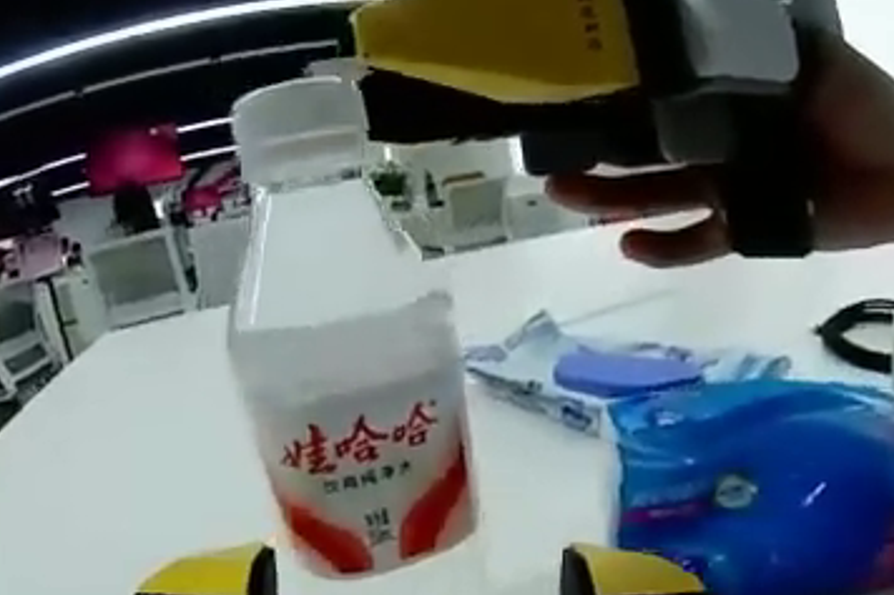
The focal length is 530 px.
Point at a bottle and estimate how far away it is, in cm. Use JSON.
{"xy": [345, 345], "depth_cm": 10.6}
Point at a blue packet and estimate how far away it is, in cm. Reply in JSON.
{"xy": [784, 490], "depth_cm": 14.7}
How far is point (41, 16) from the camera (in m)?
2.38
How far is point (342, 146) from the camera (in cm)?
11.2
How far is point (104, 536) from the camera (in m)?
0.24
